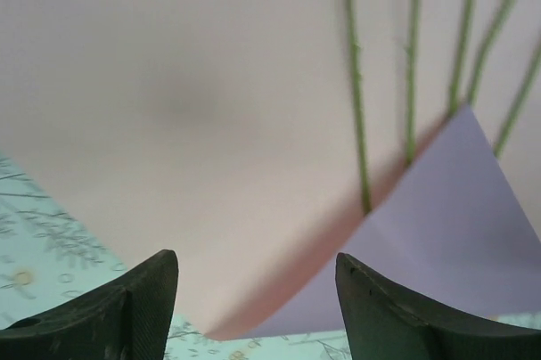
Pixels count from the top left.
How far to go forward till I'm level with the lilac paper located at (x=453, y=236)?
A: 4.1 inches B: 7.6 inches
A
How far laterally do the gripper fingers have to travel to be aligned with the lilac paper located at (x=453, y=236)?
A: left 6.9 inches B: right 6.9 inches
B
